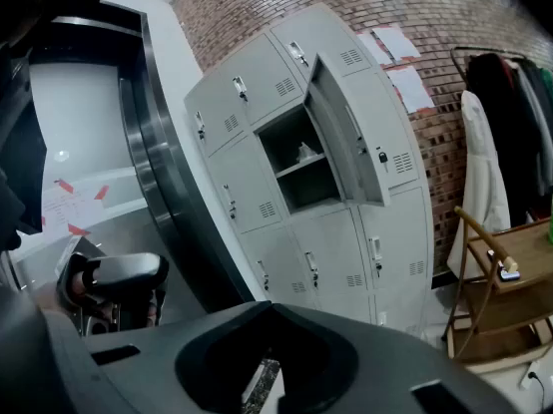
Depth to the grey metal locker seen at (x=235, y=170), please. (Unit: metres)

0.700 metres

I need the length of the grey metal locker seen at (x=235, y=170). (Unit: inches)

16.8 inches

